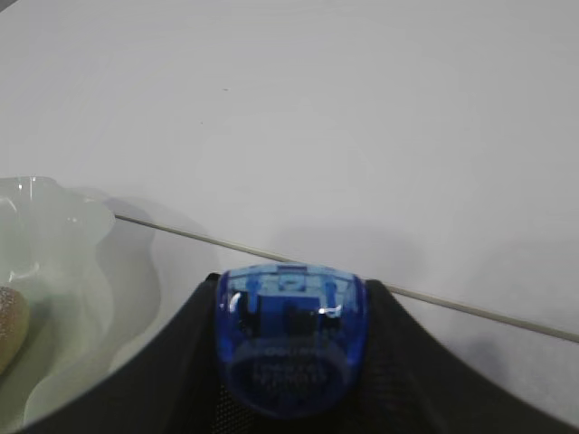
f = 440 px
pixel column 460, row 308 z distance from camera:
240 millimeters.
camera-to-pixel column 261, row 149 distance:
356 millimeters.
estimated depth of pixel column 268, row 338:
97 millimeters.
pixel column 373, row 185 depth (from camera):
308 millimeters.
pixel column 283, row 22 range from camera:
483 millimeters.
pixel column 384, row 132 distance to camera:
340 millimeters.
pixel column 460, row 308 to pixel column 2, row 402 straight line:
260 millimeters.
